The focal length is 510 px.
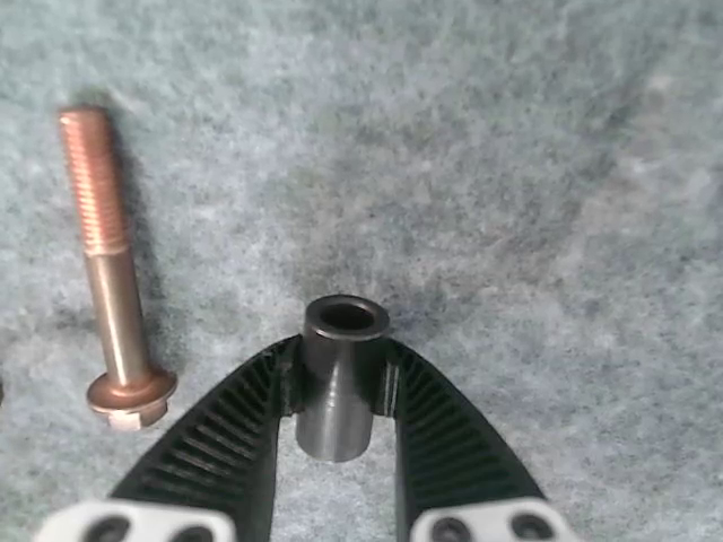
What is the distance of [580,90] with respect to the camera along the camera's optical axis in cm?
10.3

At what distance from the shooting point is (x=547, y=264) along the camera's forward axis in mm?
121

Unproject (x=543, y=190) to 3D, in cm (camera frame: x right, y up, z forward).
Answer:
(4.1, 1.7, 11.3)

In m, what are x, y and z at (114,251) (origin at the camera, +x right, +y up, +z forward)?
(-0.055, 0.004, 0.116)

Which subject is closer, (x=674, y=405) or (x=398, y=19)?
(x=398, y=19)

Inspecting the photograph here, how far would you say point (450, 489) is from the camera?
0.275 ft

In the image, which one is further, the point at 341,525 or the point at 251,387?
the point at 341,525

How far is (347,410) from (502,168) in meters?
0.06

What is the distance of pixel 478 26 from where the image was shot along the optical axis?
0.10 metres

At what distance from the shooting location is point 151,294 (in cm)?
13.0

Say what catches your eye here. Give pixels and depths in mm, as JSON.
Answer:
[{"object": "black cylindrical sleeve", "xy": [337, 424], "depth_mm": 117}]

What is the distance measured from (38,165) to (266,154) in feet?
0.17

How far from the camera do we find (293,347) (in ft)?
0.41

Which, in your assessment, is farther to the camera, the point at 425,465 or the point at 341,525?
the point at 341,525

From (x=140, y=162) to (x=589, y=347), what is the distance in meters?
0.12

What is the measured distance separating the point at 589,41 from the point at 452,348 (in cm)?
7.6

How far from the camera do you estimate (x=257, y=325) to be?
0.13 meters

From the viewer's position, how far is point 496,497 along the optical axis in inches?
3.21
